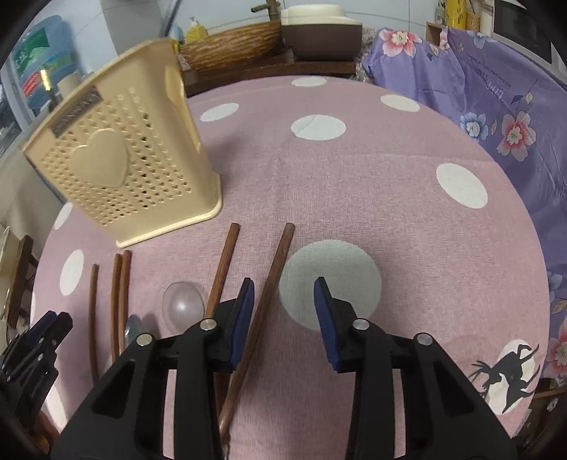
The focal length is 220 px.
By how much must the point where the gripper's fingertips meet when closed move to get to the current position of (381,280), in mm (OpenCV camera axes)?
(67, 0, 9)

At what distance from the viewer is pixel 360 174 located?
0.197 meters

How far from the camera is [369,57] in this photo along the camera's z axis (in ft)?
1.469

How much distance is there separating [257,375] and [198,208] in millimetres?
142

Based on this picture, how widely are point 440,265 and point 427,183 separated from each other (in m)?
0.090

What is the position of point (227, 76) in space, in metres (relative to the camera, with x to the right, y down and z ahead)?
(-0.168, -0.455, 0.520)

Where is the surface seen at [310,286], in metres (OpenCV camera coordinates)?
(0.018, 0.039, 0.144)

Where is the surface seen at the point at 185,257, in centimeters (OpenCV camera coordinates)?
(-8.3, 2.5, 17.0)

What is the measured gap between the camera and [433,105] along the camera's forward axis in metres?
0.446

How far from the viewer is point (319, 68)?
1.618 ft

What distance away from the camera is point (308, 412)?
96 mm

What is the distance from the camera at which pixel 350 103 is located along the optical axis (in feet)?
0.954

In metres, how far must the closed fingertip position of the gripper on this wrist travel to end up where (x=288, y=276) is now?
0.021

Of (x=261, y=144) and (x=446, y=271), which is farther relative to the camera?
(x=261, y=144)

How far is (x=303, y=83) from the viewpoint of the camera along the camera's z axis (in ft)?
1.185

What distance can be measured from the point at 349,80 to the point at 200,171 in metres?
0.381

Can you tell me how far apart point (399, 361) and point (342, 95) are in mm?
378

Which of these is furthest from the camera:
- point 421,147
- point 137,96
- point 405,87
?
point 405,87

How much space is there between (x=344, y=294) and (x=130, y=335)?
157 millimetres

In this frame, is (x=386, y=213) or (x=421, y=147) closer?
(x=386, y=213)

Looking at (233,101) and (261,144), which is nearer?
(261,144)

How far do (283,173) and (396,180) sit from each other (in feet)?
0.369

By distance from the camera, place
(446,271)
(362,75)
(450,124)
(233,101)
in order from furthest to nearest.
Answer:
(362,75)
(233,101)
(450,124)
(446,271)

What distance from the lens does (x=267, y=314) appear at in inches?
5.38

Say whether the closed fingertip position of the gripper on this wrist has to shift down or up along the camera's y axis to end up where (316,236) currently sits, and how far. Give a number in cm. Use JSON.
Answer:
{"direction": "up", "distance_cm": 3.1}

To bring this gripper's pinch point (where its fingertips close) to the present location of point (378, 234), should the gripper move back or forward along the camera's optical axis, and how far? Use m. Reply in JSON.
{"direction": "forward", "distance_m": 0.030}

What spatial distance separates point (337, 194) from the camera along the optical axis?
0.187m
